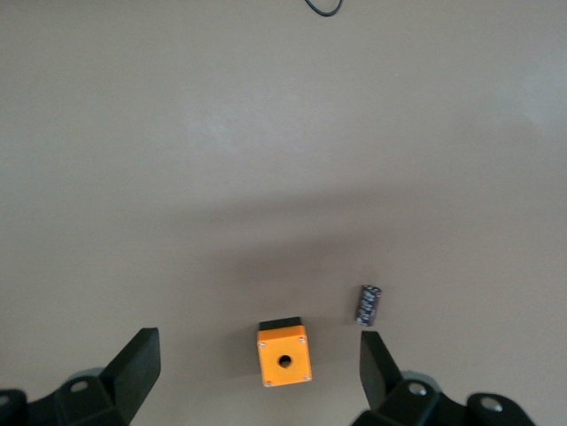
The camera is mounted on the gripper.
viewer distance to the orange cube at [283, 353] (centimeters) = 52.1
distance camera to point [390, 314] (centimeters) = 58.9
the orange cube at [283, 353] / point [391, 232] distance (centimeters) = 25.7
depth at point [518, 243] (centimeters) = 58.4
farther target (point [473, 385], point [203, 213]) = point [473, 385]
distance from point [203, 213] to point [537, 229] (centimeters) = 56.3
